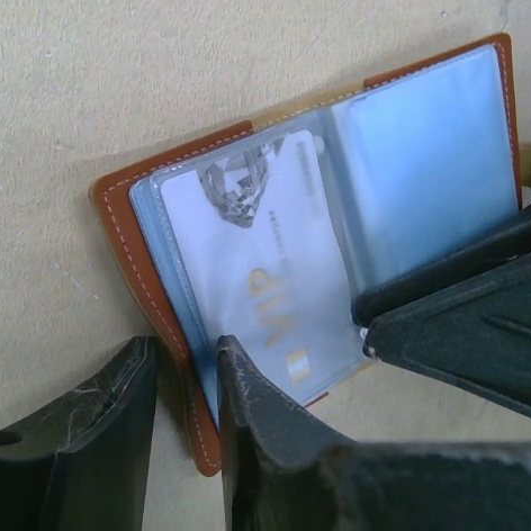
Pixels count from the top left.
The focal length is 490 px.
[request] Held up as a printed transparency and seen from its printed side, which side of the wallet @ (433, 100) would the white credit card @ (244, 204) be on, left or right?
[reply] Left.
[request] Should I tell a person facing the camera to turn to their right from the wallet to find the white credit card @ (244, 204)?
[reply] Yes.
